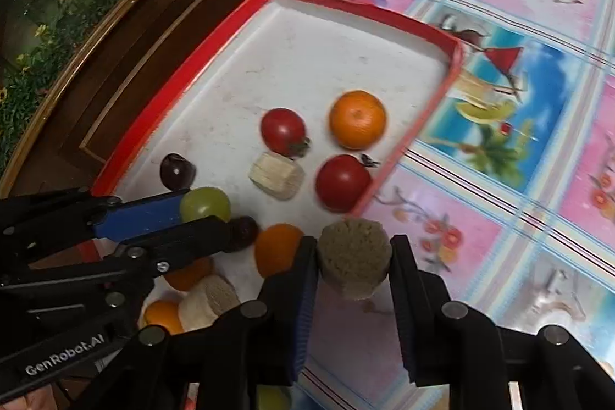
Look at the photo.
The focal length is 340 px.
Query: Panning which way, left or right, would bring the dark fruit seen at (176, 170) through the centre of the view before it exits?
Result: left
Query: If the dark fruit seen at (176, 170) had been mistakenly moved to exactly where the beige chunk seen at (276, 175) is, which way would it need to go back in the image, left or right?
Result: left
